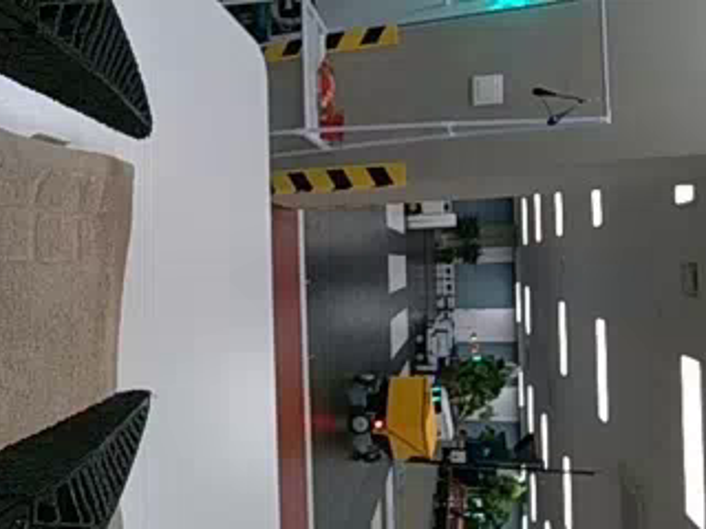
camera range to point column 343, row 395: 4.390 metres
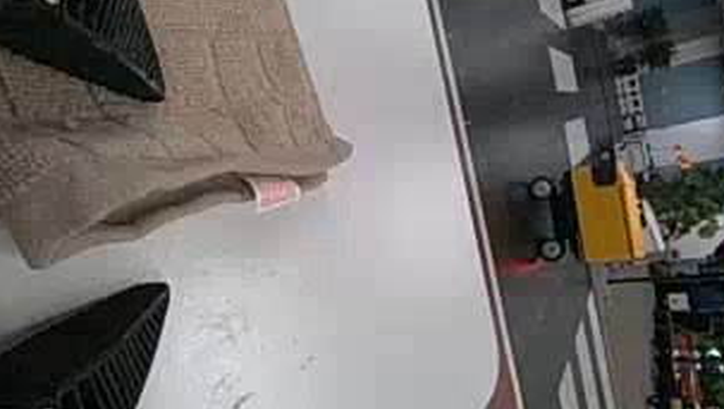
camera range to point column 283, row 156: 0.257 metres
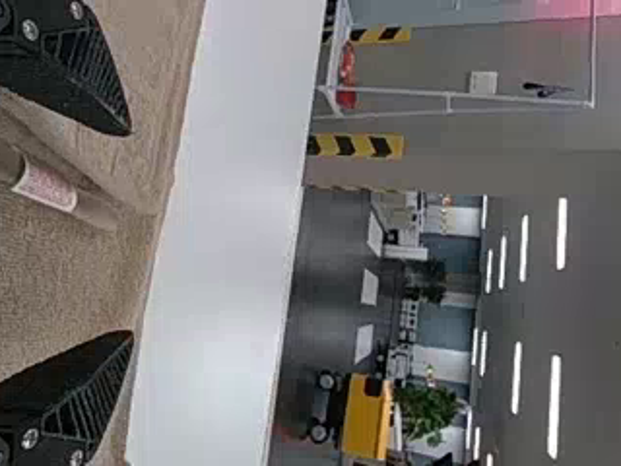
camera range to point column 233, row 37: 0.381 metres
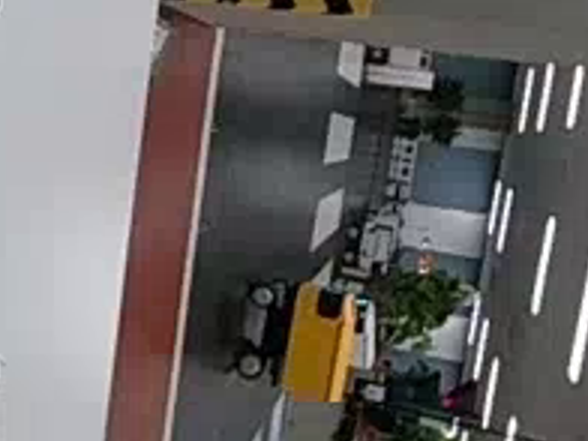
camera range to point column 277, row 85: 4.554 metres
